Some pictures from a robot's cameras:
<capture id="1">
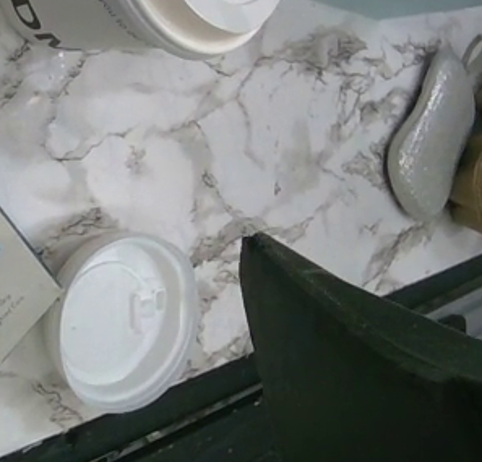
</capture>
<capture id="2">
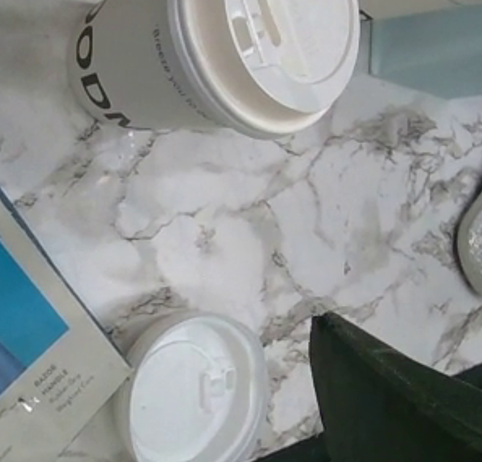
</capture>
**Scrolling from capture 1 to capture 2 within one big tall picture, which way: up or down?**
up

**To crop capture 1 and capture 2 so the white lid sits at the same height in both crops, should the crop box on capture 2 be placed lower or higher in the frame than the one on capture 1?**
lower

